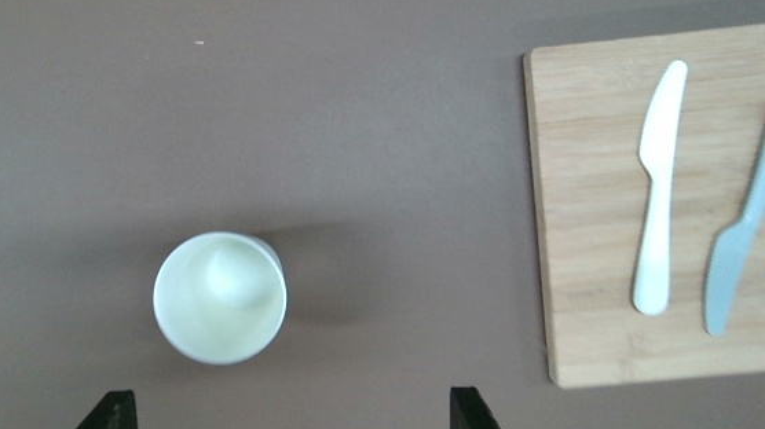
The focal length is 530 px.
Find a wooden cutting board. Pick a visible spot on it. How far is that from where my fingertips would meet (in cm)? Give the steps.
Where the fingertips would meet: at (292, 396), depth ≈ 16.4 cm
Wooden cutting board: at (588, 215), depth ≈ 36.5 cm
Ahead = object depth − fingertip depth = 36.5 − 16.4 = 20.1 cm
Right of the fingertips ≈ 19.0 cm
Down from the fingertips ≈ -5.1 cm
Straight-line distance = √(ahead² + right² + down²) = √(20.1² + 19.0² + (-5.1)²) = 28.1 cm
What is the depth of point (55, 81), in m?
0.382
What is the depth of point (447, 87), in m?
0.377
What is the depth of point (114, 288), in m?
0.387
